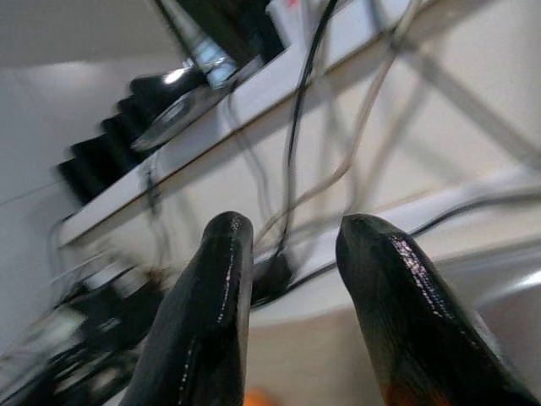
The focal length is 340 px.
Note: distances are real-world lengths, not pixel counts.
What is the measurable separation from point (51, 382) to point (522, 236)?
1.797 feet

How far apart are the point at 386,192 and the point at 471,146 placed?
0.094 m

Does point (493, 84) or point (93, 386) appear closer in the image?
point (493, 84)

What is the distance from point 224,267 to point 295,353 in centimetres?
25.7

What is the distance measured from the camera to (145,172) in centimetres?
49.0

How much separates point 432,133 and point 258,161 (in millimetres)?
202

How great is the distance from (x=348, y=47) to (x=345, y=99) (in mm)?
59

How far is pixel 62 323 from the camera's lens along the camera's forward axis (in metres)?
0.544

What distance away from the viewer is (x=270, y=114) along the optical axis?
1.308 feet

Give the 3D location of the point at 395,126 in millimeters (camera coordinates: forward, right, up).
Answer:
(342, 125, 72)

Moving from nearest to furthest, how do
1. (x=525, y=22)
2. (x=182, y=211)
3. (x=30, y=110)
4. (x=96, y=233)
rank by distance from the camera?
(x=525, y=22) → (x=182, y=211) → (x=96, y=233) → (x=30, y=110)

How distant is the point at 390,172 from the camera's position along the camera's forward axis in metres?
0.366

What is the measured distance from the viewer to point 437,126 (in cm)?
32.7

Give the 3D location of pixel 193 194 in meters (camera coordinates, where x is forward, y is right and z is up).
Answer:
(0.506, -0.118, 0.005)

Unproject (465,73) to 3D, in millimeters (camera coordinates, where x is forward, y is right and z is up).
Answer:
(300, 173, 111)

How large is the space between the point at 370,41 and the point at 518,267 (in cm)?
22.1

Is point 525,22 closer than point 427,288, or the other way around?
point 427,288

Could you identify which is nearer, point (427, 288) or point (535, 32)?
point (427, 288)

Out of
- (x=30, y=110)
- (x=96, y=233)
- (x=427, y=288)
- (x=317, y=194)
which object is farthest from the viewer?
(x=30, y=110)

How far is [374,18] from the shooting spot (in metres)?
0.284

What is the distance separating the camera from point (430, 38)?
0.299 metres

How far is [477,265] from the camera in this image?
0.273 m

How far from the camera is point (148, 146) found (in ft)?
1.360
